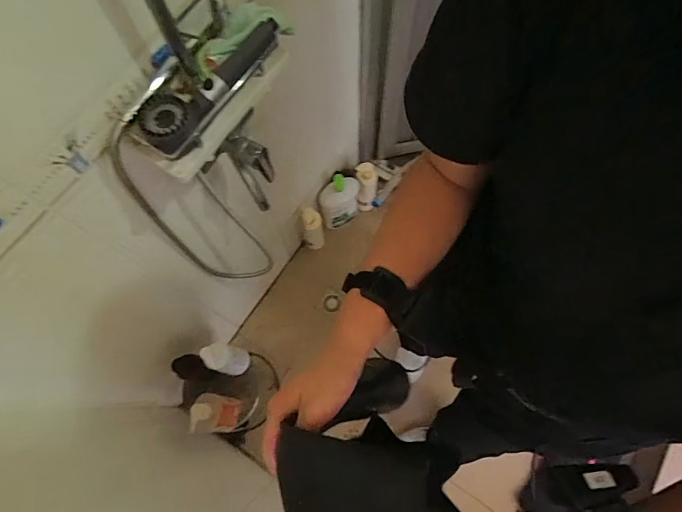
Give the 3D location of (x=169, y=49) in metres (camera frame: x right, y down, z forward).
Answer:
(-0.248, -0.298, 0.591)

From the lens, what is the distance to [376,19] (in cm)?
116.5

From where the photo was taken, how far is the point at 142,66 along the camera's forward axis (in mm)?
599

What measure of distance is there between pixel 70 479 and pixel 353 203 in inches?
44.89

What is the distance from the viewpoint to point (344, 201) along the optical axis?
151.8cm

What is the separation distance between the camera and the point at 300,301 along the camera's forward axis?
1621mm

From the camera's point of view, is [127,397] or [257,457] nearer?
[127,397]

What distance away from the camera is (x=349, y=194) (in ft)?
4.95

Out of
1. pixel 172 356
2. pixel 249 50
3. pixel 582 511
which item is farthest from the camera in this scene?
pixel 172 356

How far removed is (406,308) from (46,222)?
0.54 metres

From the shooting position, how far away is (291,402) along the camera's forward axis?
0.38m

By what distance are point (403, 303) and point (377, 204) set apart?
49.32 inches

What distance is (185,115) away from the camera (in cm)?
55.6

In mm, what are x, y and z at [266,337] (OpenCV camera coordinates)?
(-281, 310, 1551)

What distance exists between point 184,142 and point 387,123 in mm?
1164

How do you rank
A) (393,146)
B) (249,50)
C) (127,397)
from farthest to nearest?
(393,146), (127,397), (249,50)

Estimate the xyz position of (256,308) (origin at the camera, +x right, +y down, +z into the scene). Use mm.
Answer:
(-318, 198, 1549)

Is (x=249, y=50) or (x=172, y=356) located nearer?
(x=249, y=50)

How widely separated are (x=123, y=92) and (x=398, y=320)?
503mm

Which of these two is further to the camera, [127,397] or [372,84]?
[372,84]

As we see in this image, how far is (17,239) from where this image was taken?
56.8 cm

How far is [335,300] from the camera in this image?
1.58 metres

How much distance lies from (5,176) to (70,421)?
0.59m
